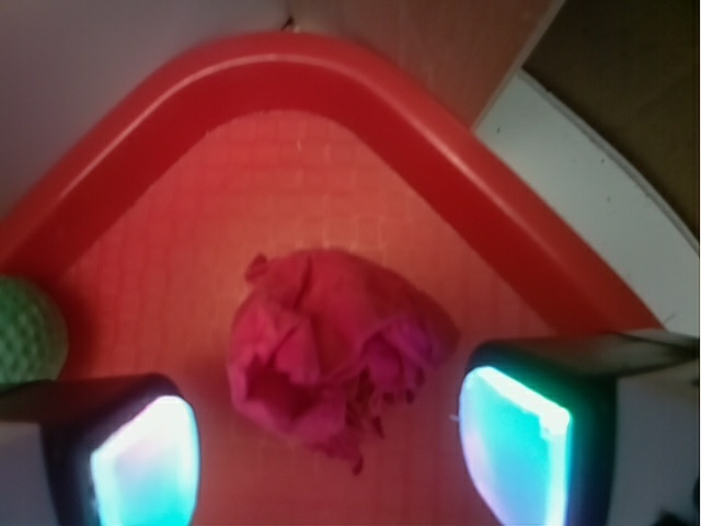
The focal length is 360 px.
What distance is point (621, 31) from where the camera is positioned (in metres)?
0.086

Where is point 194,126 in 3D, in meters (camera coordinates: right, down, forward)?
(-0.044, -0.045, 0.112)

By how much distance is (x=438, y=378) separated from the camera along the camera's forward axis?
102 millimetres

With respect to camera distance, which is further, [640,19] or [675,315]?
[675,315]

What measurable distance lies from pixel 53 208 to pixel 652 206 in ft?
0.617

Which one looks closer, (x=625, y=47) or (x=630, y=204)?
(x=625, y=47)

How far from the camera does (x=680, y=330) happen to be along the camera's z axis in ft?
0.348

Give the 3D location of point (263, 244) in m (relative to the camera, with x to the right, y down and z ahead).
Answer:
(-0.021, -0.007, 0.111)

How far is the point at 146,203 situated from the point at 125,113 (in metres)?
0.027

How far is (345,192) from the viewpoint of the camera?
11.2 centimetres

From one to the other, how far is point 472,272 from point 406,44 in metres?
0.065

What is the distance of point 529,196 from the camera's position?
0.089 metres

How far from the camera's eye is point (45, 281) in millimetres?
109

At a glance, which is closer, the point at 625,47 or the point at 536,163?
the point at 625,47

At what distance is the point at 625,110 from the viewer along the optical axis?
0.102 metres

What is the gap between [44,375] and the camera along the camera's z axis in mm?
89

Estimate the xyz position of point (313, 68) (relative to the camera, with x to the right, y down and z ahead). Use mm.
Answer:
(-5, -57, 102)

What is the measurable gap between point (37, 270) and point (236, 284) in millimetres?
62

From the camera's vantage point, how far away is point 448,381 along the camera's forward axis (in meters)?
0.102
